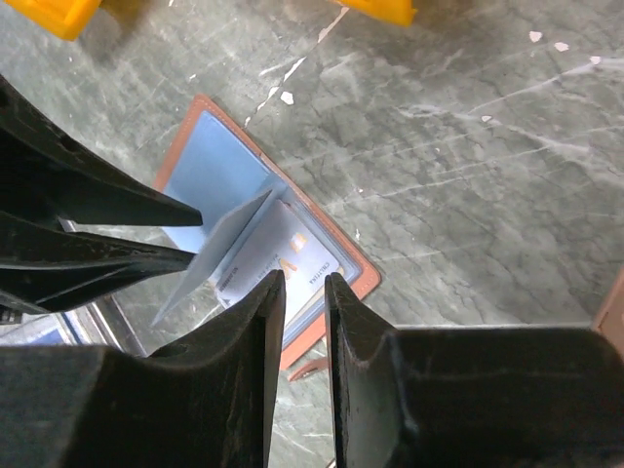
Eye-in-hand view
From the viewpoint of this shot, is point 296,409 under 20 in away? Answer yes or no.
yes
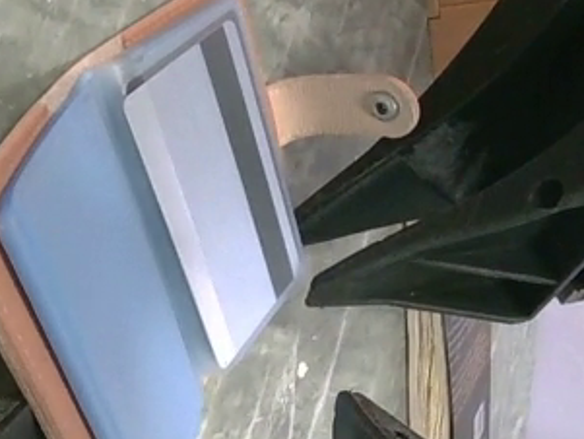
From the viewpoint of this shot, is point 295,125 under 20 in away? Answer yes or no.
yes
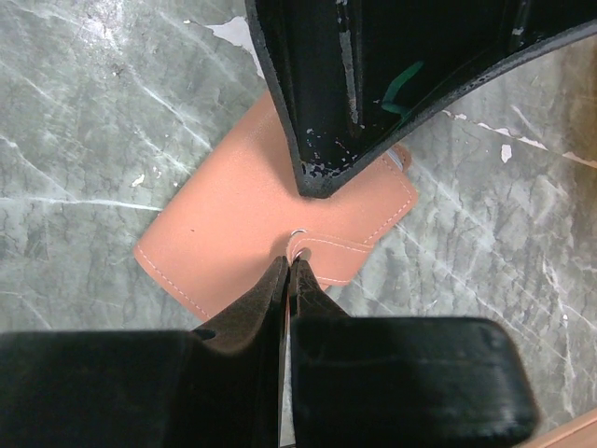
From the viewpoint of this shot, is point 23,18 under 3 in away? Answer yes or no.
no
